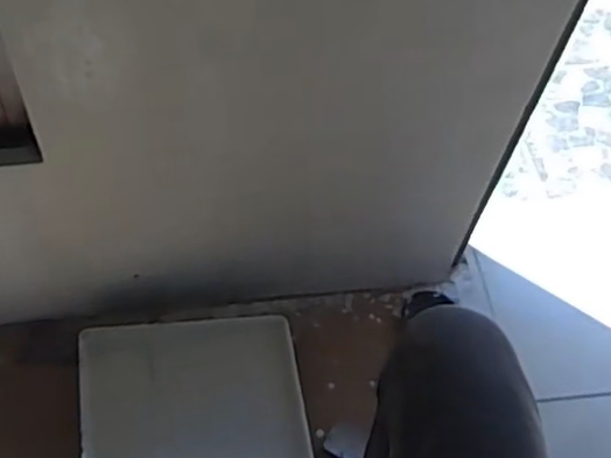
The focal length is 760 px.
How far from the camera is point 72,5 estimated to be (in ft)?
2.55

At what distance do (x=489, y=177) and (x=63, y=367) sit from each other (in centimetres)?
82.0

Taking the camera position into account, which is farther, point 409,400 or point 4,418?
point 4,418

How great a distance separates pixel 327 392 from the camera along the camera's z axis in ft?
4.25

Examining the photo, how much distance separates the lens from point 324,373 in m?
1.31

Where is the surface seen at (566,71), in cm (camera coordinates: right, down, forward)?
(60.5, -36.9, 184.9)

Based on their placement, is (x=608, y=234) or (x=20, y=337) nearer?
(x=20, y=337)

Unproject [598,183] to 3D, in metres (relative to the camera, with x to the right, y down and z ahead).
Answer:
(0.613, -0.096, 1.669)

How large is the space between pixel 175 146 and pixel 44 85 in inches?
8.29

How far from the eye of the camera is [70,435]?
129.7 cm

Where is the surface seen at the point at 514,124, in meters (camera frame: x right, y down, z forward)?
(0.278, -0.141, 1.054)

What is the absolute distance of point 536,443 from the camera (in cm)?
76.4

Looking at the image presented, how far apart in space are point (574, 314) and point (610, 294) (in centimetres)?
23.9

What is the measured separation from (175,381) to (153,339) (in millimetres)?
83

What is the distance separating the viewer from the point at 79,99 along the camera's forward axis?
0.88 meters

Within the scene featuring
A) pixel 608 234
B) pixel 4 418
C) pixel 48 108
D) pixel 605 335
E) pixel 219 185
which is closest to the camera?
pixel 48 108

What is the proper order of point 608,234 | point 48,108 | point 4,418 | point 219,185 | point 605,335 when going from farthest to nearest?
point 608,234 → point 605,335 → point 4,418 → point 219,185 → point 48,108

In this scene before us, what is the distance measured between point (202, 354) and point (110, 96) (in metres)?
0.56

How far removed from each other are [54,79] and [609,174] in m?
1.25

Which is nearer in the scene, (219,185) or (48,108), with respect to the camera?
(48,108)

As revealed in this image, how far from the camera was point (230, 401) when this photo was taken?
127.9 cm

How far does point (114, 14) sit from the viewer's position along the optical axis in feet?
2.65

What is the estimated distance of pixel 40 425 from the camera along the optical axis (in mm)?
1303
